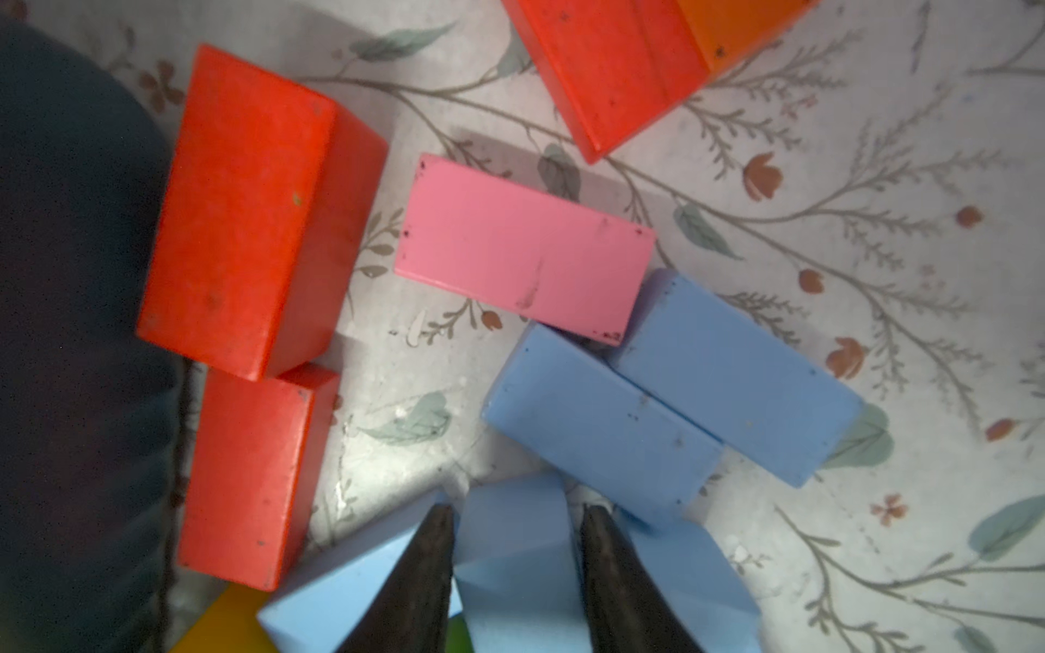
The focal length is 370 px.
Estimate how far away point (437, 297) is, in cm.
10.7
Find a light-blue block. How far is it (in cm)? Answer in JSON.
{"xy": [694, 352], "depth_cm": 9.4}
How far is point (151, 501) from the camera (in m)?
0.10
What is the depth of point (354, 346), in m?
0.11
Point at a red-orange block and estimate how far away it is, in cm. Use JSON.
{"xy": [277, 166], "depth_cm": 7.5}
